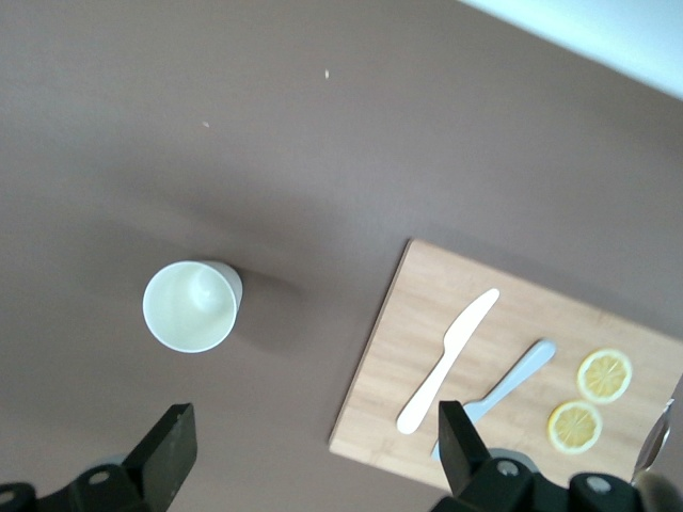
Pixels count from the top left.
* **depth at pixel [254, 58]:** 39.5 centimeters
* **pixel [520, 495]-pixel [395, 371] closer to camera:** pixel [520, 495]
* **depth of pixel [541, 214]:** 42.7 centimeters
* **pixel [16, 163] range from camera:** 39.4 centimeters
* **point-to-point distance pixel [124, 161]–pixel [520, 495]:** 42.4 centimeters
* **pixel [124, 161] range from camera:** 39.9 centimeters
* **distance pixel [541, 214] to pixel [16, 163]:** 52.3 centimeters
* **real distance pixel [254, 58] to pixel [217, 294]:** 23.4 centimeters
